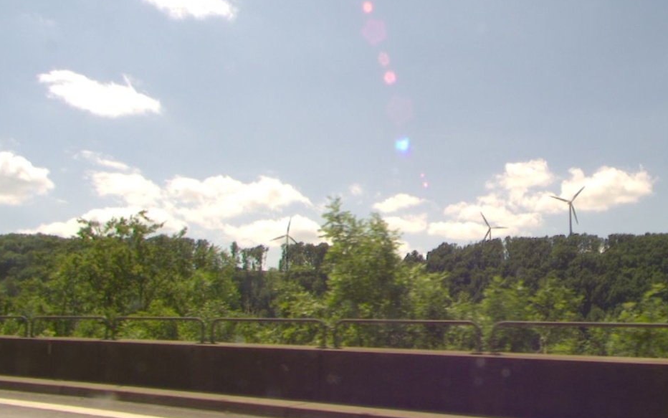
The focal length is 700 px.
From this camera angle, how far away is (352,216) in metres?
15.8

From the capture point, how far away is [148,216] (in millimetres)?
31600

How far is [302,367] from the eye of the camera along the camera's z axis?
33.0 ft

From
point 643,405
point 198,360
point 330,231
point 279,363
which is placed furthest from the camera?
point 330,231

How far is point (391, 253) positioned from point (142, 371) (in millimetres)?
5967

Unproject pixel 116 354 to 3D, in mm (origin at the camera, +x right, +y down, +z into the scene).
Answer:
(-3666, 2432, 12683)

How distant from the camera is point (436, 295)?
14.4 metres

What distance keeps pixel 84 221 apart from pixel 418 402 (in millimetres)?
25606

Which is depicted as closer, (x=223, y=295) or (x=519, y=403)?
(x=519, y=403)

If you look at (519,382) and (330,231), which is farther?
(330,231)

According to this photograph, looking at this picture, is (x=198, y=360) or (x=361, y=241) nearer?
(x=198, y=360)

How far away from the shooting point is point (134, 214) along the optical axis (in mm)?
31455

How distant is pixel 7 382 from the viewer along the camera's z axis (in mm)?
13467

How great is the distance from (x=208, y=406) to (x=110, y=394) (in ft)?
7.30

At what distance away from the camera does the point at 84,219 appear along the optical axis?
3170 centimetres

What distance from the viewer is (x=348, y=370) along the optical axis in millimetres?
9514

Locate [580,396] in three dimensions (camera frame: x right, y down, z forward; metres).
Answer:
(2.75, 2.01, 7.42)

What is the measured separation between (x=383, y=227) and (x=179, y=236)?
1478 centimetres

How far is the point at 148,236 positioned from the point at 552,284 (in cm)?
1636

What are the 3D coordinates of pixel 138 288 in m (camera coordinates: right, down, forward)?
(-8.37, 3.43, 32.60)

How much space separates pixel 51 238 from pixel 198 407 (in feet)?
79.8

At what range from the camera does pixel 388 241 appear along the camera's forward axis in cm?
1590

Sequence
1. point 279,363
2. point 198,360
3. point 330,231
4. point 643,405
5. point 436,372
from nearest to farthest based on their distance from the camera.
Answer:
point 643,405, point 436,372, point 279,363, point 198,360, point 330,231
